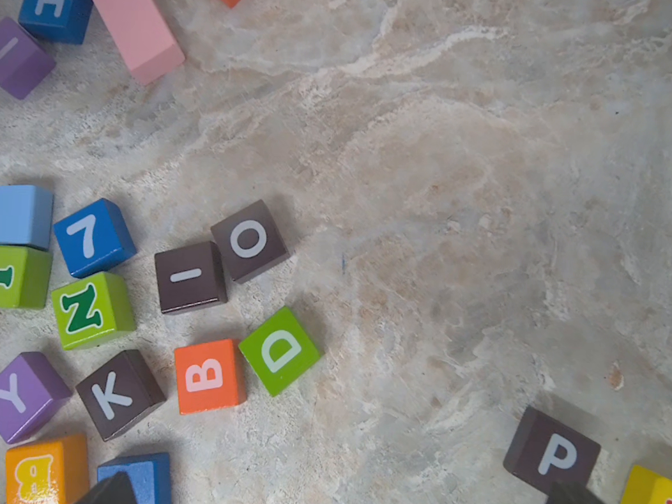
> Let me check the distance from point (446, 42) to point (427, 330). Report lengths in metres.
0.152 m
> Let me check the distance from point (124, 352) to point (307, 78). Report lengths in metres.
0.170 m
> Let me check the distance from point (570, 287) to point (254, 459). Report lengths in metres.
0.180 m
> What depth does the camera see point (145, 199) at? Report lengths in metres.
0.244 m
